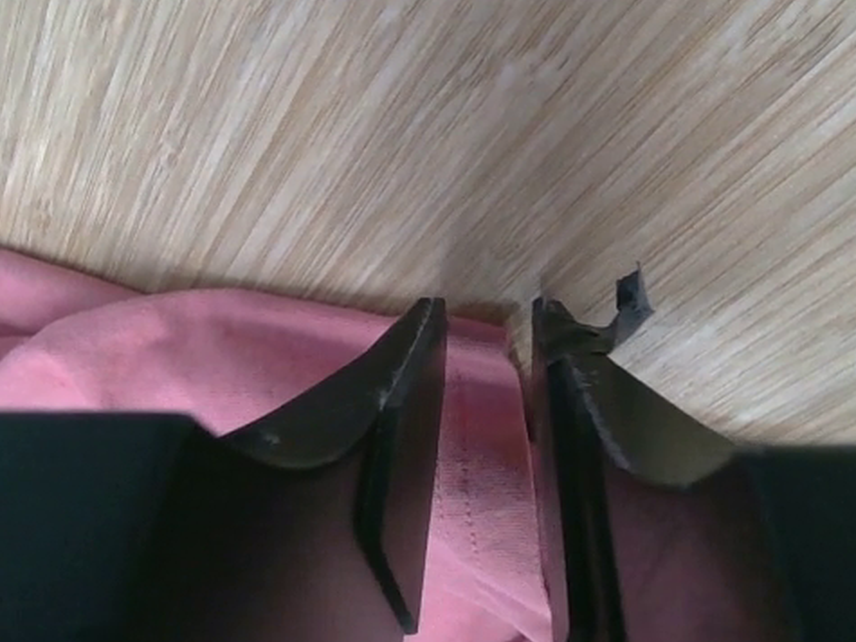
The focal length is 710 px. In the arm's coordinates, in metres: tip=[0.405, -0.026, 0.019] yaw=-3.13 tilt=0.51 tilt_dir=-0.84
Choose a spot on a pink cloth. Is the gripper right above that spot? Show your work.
Pink cloth: pixel (127, 343)
Going straight down, the gripper lands at: (496, 306)
Error right in the image ≈ -0.089 m
Error up in the image ≈ -0.020 m
Image right, in the arm's axes = (cos(yaw), sin(yaw)) = (cos(-3.13), sin(-3.13)) = (-1.000, -0.012)
Image up, in the arm's axes = (-sin(yaw), cos(yaw)) = (0.012, -1.000)
Move = error right × image right + error up × image up = -0.089 × (-1.000, -0.012) + (-0.020) × (0.012, -1.000) = (0.089, 0.021) m
Target = tip + move = (0.405, -0.026) + (0.089, 0.021) = (0.494, -0.005) m
Distance to move = √(0.089² + 0.021²) = 0.091 m
Lined up (within 0.02 m)? 0.091 ≥ 0.02, so no
